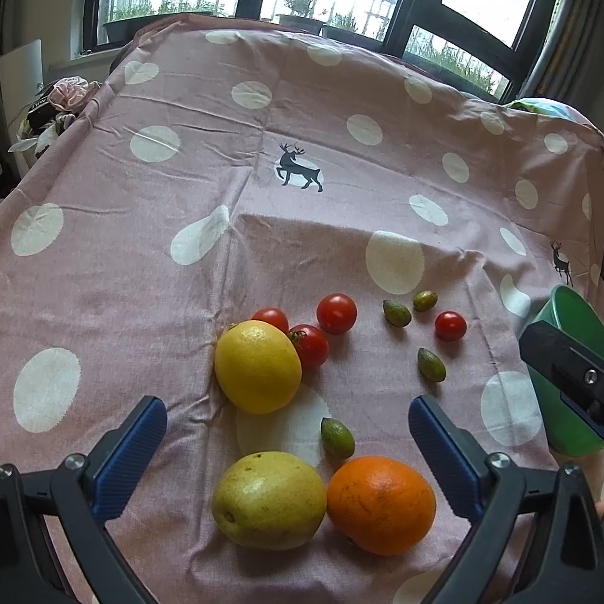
Euclidean the lemon at [257, 366]–the cherry tomato at [337, 311] (inches): 3.3
width of the lemon at [257, 366] (inches): 1.8
width across the cherry tomato at [337, 311] (inches): 1.2
